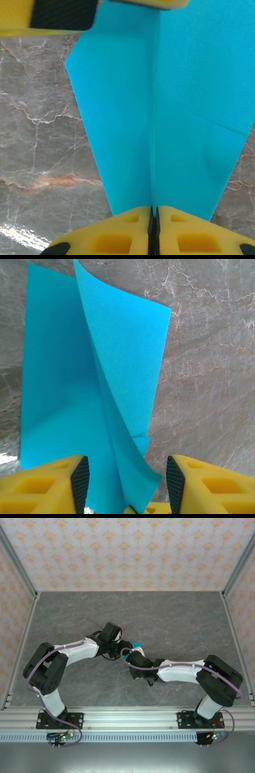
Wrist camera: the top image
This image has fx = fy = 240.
Looking through the camera, the slim cyan-blue paper plane @ (202,89) is about 11.2 cm away.
Looking through the camera, the spot at pixel (50,231) is about 11.6 cm away.
The distance from the slim cyan-blue paper plane @ (202,89) to the spot at pixel (50,231) is 9.7 cm.
As for the spot at pixel (207,173) and the spot at pixel (11,78), the farther away is the spot at pixel (11,78).
